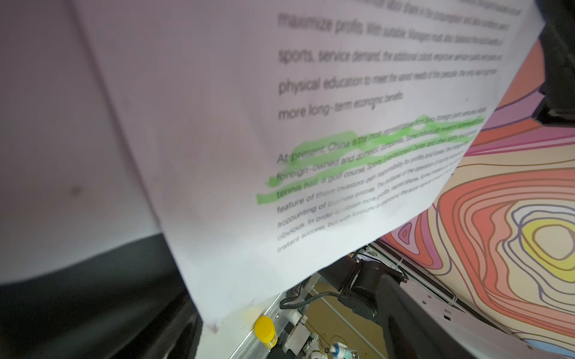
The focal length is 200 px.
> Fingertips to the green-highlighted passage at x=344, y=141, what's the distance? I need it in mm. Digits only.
69
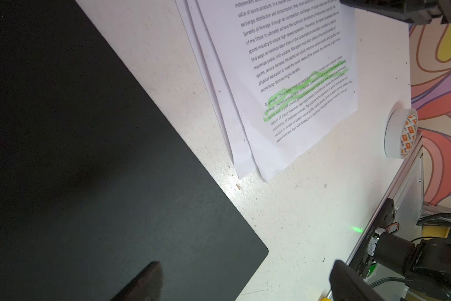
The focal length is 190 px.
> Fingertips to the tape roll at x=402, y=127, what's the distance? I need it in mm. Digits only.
395
